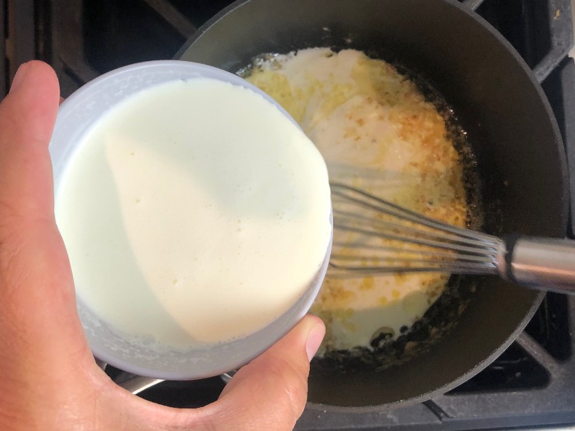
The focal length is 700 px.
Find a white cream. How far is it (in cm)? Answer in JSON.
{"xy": [194, 214], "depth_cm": 26.0}
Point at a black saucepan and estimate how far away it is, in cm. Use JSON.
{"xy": [474, 107], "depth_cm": 36.2}
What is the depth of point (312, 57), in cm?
37.4
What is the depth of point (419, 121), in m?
0.37
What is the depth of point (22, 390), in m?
0.22
